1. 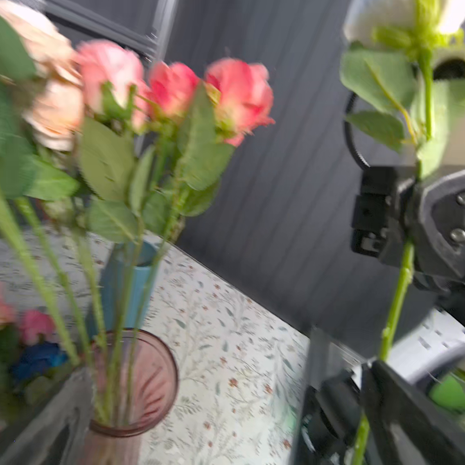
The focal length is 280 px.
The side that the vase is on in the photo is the left.
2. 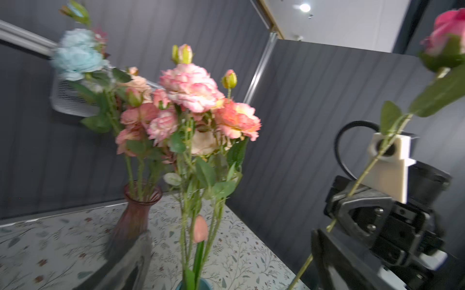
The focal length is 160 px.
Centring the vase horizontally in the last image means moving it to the right.
